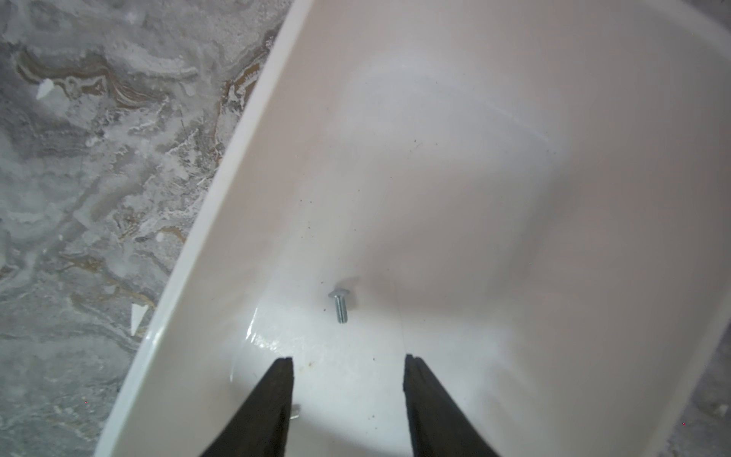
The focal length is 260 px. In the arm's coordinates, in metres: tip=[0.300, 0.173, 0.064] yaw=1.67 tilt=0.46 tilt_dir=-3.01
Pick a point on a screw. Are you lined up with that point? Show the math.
Screw: pixel (339, 294)
Going straight down, the gripper lands at: (354, 317)
Error right in the picture ≈ -0.009 m
Error up in the picture ≈ 0.013 m
Picture right, in the arm's axes = (cos(yaw), sin(yaw)) = (cos(1.67), sin(1.67)) = (-0.099, 0.995)
Picture up, in the arm's axes = (-sin(yaw), cos(yaw)) = (-0.995, -0.099)
Move = error right · picture right + error up · picture up = -0.009 · (-0.099, 0.995) + 0.013 · (-0.995, -0.099) = (-0.012, -0.010) m
Target = tip + move = (0.300, 0.173) + (-0.012, -0.010) = (0.288, 0.163) m
Length of the move = √((-0.012)² + (-0.010)²) = 0.016 m
Lined up (within 0.02 m)? 0.016 < 0.02, so yes
